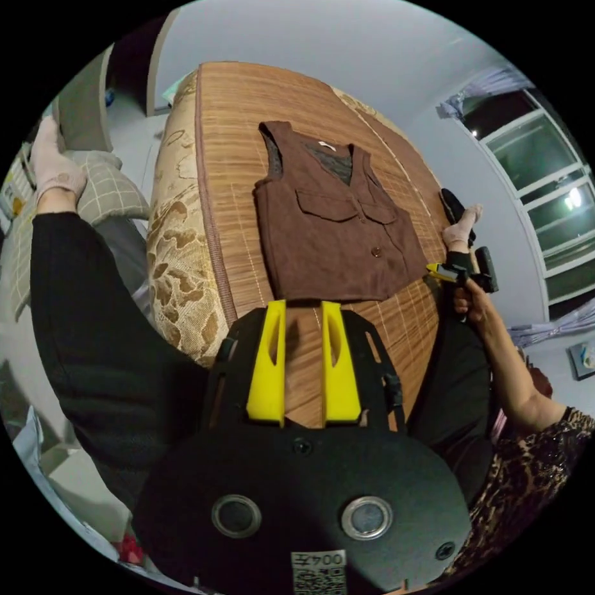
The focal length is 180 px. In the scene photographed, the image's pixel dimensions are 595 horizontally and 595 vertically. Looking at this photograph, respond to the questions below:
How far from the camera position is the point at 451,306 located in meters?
0.46

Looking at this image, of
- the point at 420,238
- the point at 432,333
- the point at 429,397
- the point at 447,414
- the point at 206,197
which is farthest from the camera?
the point at 420,238

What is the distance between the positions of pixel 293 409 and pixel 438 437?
1.135 ft

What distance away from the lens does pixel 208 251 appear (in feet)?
0.70

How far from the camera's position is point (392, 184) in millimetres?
505

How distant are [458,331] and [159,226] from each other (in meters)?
0.73

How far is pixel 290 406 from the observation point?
21.0 centimetres

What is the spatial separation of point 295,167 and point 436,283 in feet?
1.75

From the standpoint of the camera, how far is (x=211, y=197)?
0.23 meters

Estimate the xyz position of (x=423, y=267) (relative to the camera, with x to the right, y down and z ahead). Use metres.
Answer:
(0.359, -0.092, 0.438)

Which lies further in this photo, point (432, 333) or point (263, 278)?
point (432, 333)

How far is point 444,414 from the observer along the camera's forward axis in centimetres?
26.6

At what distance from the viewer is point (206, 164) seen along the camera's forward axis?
0.771ft

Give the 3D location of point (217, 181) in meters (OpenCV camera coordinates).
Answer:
(-0.126, -0.185, 0.237)

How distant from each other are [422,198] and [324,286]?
76.1 cm

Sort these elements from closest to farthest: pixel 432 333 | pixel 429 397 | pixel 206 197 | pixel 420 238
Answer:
pixel 206 197, pixel 429 397, pixel 432 333, pixel 420 238

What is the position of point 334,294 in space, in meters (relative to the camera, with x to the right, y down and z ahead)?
(0.056, -0.005, 0.273)

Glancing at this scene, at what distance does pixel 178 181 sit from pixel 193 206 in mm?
71

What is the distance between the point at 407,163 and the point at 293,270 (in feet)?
3.36

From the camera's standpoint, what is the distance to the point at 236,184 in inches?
9.87

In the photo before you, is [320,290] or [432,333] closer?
[320,290]

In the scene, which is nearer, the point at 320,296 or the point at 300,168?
the point at 320,296

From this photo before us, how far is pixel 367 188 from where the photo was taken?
0.42m
